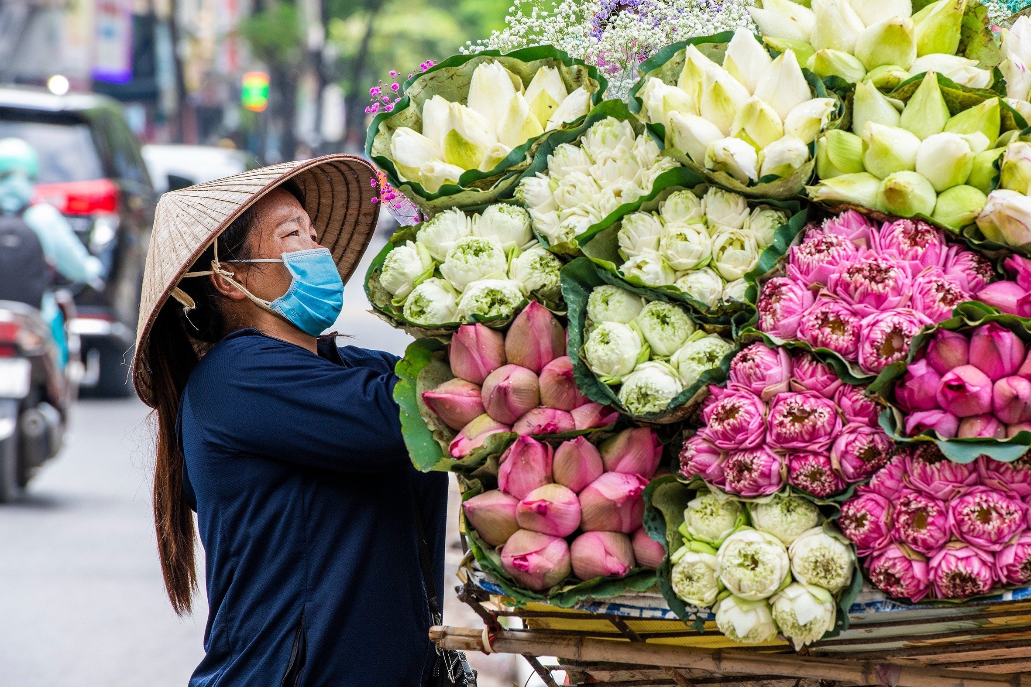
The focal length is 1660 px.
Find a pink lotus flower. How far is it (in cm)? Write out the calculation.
Position in the image: (888, 337)
Edges: (859, 365), (915, 311)
Size in pixels = √((915 − 859)² + (365 − 311)²) = 78 px
Actual size ≈ 9.9 cm
Distance from the camera = focal length × actual size ÷ size in pixels = 1660 × 9.9 ÷ 78 = 210.7 cm
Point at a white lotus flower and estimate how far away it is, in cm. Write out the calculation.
Position in the image: (753, 563)
Edges: (716, 555), (789, 573)
Size in pixels = √((789 − 716)² + (573 − 555)²) = 75 px
Actual size ≈ 9.5 cm
Distance from the camera = focal length × actual size ÷ size in pixels = 1660 × 9.5 ÷ 75 = 210.3 cm
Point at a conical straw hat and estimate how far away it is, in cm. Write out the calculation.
Position in the image: (227, 202)
Edges: (144, 280), (373, 169)
Size in pixels = √((373 − 144)² + (280 − 169)²) = 254 px
Actual size ≈ 42.2 cm
Distance from the camera = focal length × actual size ÷ size in pixels = 1660 × 42.2 ÷ 254 = 275.8 cm
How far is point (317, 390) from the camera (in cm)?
253.8
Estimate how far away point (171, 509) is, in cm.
286.8
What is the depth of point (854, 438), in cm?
210.5
